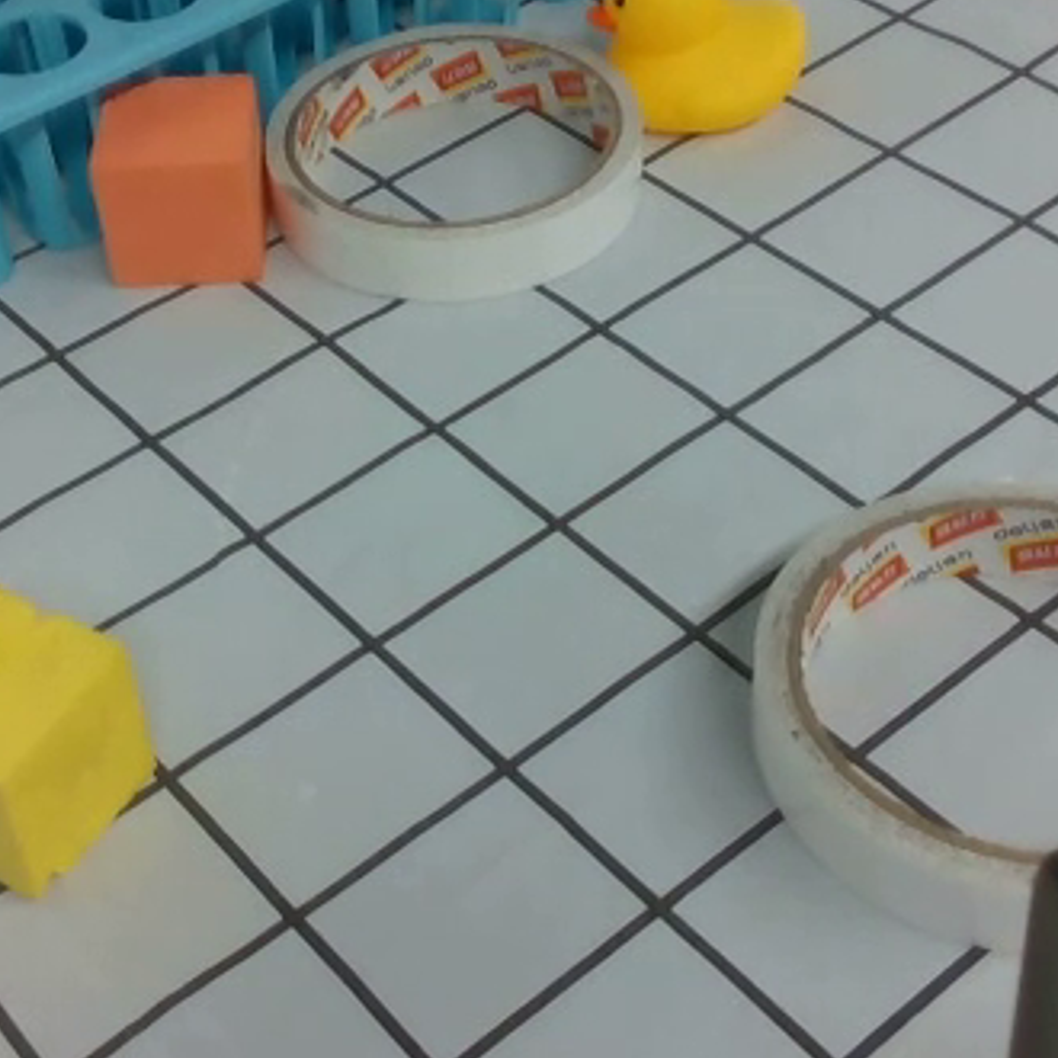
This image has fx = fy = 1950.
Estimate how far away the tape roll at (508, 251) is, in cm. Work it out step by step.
Actual size: about 8.8 cm
Edges: (267, 163), (639, 163)
Size in pixels = 639 - 267 = 372 px
Depth = focal length * actual size / size in pixels = 1950 * 8.8 / 372 = 46.1 cm
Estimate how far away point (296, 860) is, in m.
0.339
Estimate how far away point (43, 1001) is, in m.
0.321
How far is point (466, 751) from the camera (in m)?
0.354
